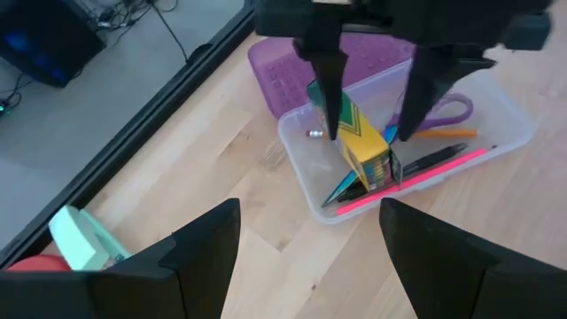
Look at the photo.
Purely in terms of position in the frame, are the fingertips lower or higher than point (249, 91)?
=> The fingertips are lower in the frame.
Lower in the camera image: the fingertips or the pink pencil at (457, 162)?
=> The fingertips are lower in the camera image.
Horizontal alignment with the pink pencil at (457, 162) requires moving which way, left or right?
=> Should be right.
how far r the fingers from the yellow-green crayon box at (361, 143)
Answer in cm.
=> About 13.8 centimetres.
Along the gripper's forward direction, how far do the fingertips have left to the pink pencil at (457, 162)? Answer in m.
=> About 0.167 metres, forward only.
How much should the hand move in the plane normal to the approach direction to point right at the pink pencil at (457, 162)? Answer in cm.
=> It's 15.8 centimetres to the right and 4.1 centimetres down.
